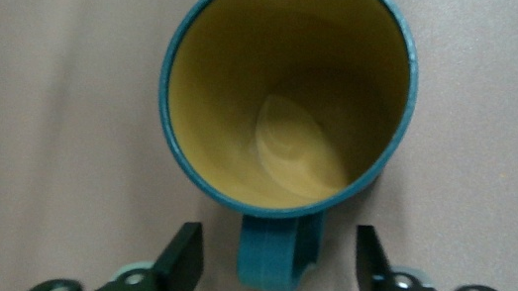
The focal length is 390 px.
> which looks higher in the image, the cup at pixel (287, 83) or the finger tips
the cup at pixel (287, 83)
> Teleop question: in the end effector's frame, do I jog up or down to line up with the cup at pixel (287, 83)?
up
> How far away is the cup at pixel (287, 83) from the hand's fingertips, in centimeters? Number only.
9.4
